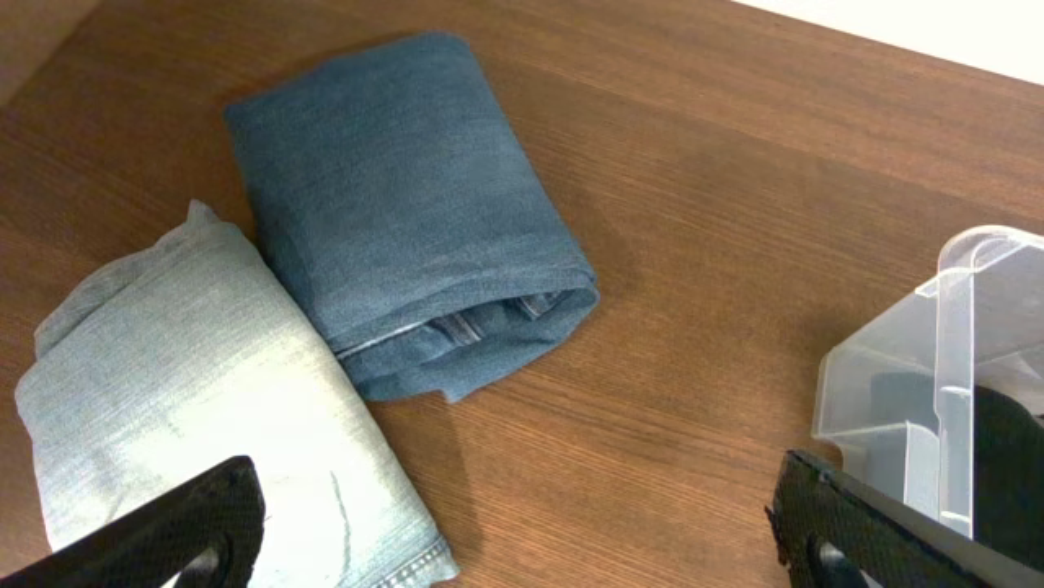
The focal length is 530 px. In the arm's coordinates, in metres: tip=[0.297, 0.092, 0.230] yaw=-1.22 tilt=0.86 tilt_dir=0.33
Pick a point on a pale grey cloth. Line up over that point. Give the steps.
Pale grey cloth: at (183, 378)
Where the gripper would land: (509, 509)
Error right in the image ~ -0.180 m
Error up in the image ~ 0.064 m
Image right, in the arm's axes = (cos(yaw), sin(yaw)) = (cos(-1.22), sin(-1.22)) = (0.344, -0.939)
Image up, in the arm's axes = (-sin(yaw), cos(yaw)) = (0.939, 0.344)
Move = error right * image right + error up * image up = -0.180 * (0.344, -0.939) + 0.064 * (0.939, 0.344) = (-0.002, 0.191) m
Goal = tip + move = (0.297, 0.092) + (-0.002, 0.191) = (0.295, 0.283) m
Length of the move = sqrt((-0.002)**2 + 0.191**2) = 0.191 m
Lined up to begin with (within 0.02 m)? 0.191 >= 0.02, so no
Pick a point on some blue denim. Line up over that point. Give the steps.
Blue denim: at (421, 252)
Where the gripper would land: (509, 509)
Error right in the image ~ -0.055 m
Error up in the image ~ 0.140 m
Image right, in the arm's axes = (cos(yaw), sin(yaw)) = (cos(-1.22), sin(-1.22)) = (0.344, -0.939)
Image up, in the arm's axes = (-sin(yaw), cos(yaw)) = (0.939, 0.344)
Move = error right * image right + error up * image up = -0.055 * (0.344, -0.939) + 0.140 * (0.939, 0.344) = (0.113, 0.100) m
Goal = tip + move = (0.297, 0.092) + (0.113, 0.100) = (0.410, 0.192) m
Length of the move = sqrt(0.113**2 + 0.100**2) = 0.151 m
Lined up to begin with (within 0.02 m)? 0.151 >= 0.02, so no
